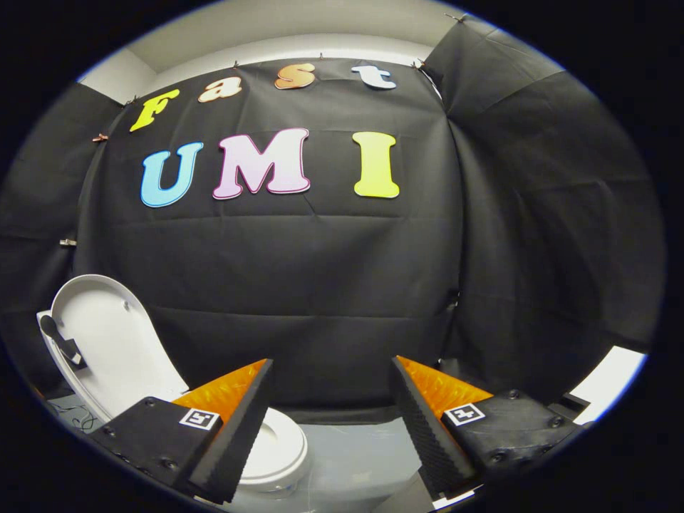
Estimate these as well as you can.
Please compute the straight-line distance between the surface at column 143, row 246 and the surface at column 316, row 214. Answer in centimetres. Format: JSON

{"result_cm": 74.1}

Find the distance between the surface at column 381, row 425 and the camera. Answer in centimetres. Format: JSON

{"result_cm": 64.3}

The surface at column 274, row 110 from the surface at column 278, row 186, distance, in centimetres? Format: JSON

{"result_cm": 42.3}

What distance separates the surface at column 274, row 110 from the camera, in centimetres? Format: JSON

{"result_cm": 75.5}

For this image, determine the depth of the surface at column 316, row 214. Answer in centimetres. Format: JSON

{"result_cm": 73.5}

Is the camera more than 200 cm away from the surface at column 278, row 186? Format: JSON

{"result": false}

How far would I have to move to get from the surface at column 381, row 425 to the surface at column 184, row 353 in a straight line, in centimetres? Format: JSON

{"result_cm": 82.6}

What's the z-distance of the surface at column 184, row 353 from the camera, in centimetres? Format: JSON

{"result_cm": 68.6}

